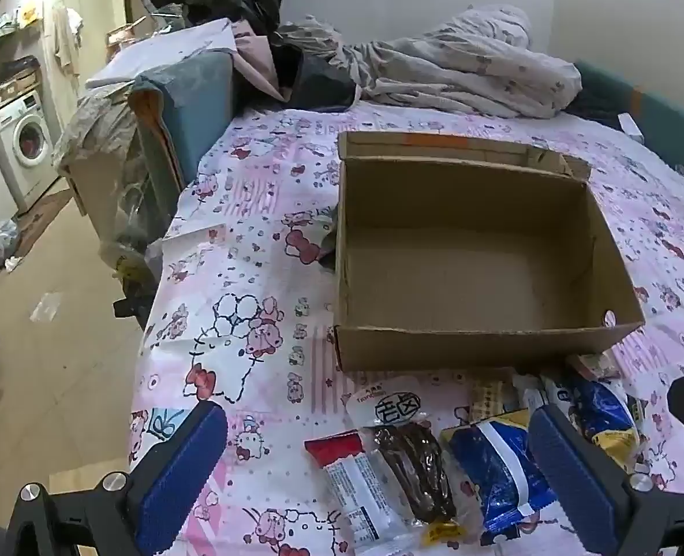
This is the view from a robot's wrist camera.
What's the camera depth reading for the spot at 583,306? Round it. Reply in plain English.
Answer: Estimated at 34 cm.
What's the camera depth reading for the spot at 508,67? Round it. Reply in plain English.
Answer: Estimated at 86 cm.
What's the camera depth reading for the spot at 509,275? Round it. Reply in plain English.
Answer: Estimated at 38 cm.
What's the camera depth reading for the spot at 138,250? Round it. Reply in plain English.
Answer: Estimated at 66 cm.
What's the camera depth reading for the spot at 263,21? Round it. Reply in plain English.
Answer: Estimated at 90 cm.
